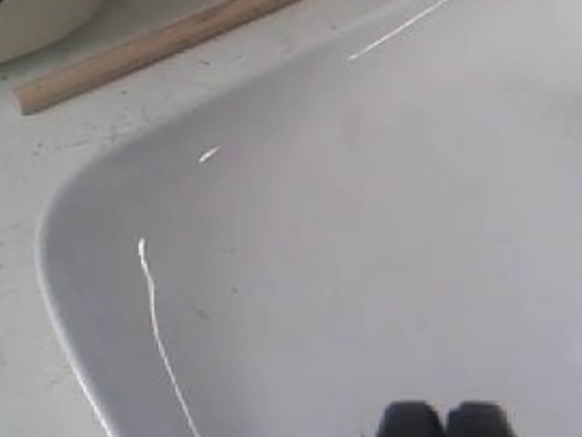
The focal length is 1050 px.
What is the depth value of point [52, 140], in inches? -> Approximately 13.1 in
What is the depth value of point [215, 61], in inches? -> Approximately 14.1 in
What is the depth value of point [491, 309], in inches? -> Approximately 12.4 in
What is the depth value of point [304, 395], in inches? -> Approximately 11.6 in
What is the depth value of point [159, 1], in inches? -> Approximately 14.4 in
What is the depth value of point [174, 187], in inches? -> Approximately 12.9 in
